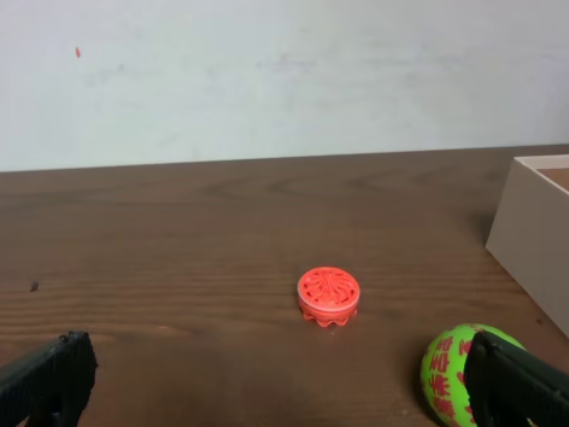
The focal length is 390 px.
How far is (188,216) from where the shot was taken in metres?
0.475

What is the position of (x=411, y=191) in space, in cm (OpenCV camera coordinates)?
(16.9, -3.0, 52.7)

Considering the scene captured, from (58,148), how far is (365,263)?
48.9cm

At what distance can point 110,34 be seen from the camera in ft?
1.680

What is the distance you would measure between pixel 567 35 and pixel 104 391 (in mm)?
723

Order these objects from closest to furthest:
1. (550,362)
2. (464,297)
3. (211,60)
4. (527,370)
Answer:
(527,370)
(550,362)
(464,297)
(211,60)

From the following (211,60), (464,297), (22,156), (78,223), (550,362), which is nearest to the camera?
(550,362)

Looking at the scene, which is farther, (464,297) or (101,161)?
(101,161)

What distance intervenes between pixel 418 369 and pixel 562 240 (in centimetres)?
15.0

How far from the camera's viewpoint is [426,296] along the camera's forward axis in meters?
0.357

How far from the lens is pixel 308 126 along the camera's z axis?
60.3 cm

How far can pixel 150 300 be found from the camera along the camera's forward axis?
1.151ft

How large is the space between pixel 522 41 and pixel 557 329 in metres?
0.440

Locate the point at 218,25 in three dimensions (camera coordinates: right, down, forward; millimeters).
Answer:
(-88, -251, 519)

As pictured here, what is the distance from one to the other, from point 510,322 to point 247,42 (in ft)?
1.484

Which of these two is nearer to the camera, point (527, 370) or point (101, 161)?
point (527, 370)

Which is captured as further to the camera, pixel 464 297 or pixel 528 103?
pixel 528 103

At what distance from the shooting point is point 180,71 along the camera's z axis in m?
0.544

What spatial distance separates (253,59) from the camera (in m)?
0.546

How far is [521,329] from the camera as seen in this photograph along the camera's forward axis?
0.322 meters

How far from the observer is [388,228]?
1.476 feet

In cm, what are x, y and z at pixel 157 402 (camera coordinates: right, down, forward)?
(-8.8, 13.0, 26.7)

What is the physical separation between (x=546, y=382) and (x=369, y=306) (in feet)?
0.927
